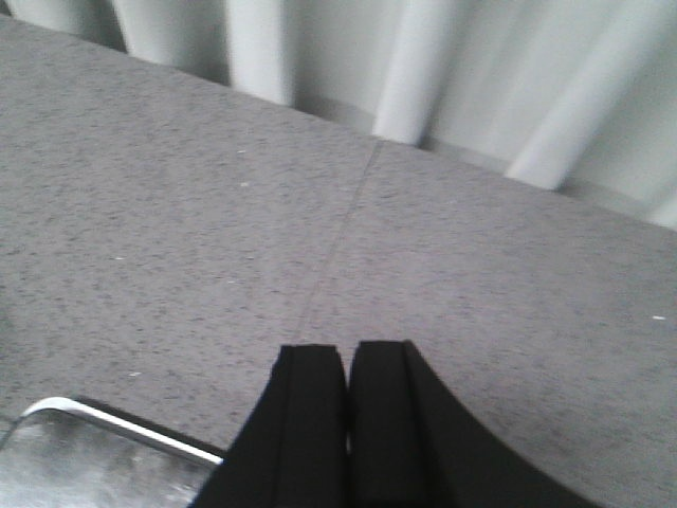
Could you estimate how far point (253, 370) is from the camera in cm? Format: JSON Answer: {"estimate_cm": 37.9}
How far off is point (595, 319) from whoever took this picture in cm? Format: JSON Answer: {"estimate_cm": 42.5}
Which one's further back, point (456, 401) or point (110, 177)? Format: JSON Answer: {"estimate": "point (110, 177)"}
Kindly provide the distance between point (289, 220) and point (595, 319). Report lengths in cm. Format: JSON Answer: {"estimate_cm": 26.3}
